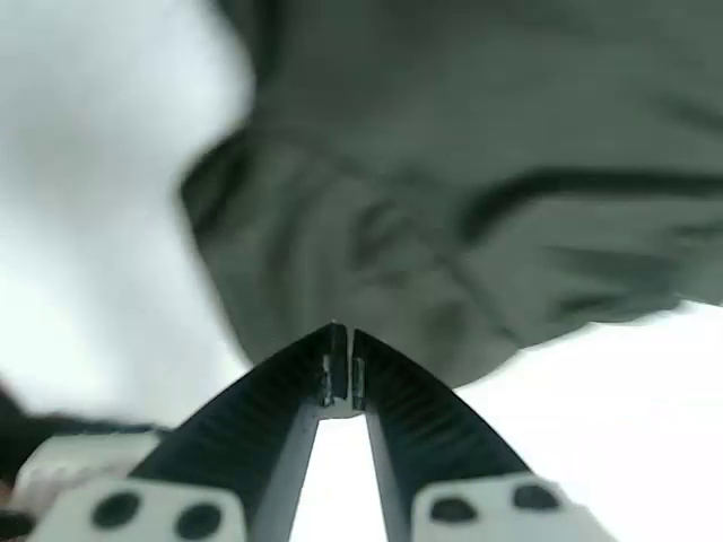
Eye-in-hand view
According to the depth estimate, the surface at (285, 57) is 0.165 m from the camera.
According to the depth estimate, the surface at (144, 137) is 0.176 m from the camera.
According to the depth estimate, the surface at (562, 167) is 0.178 m from the camera.
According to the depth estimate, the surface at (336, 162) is 0.179 m from the camera.
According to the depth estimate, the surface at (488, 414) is 0.228 m from the camera.
